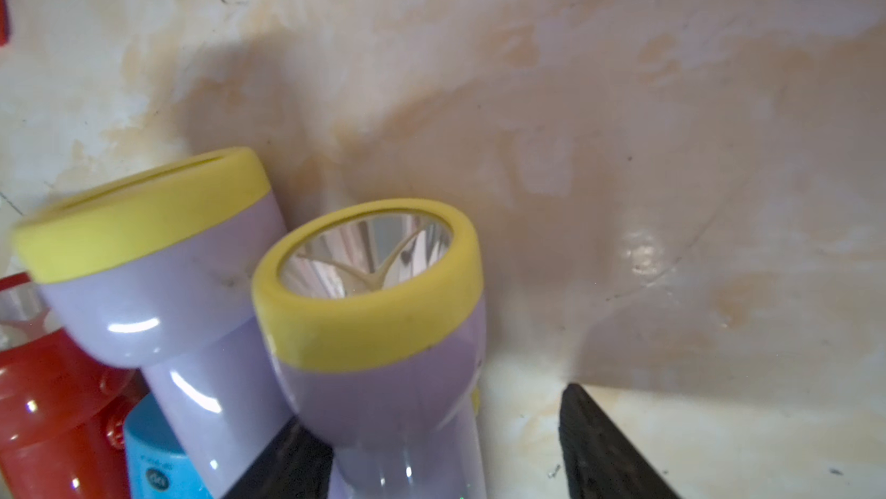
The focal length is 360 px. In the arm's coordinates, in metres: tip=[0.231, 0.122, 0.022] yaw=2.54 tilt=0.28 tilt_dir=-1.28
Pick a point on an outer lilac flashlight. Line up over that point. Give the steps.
Outer lilac flashlight: at (385, 340)
Going straight down, the gripper lands at: (449, 409)
Error right in the image ≈ -0.005 m
Error up in the image ≈ 0.039 m
Image right, in the arm's axes = (cos(yaw), sin(yaw)) = (cos(2.54), sin(2.54)) = (-0.824, 0.566)
Image up, in the arm's axes = (-sin(yaw), cos(yaw)) = (-0.566, -0.824)
Move = error right · image right + error up · image up = -0.005 · (-0.824, 0.566) + 0.039 · (-0.566, -0.824) = (-0.018, -0.035) m
New position = tip + move = (0.231, 0.122) + (-0.018, -0.035) = (0.213, 0.087) m
Length of the move = √((-0.018)² + (-0.035)²) = 0.039 m
Lined up before the move (within 0.02 m)? 0.039 ≥ 0.02, so no
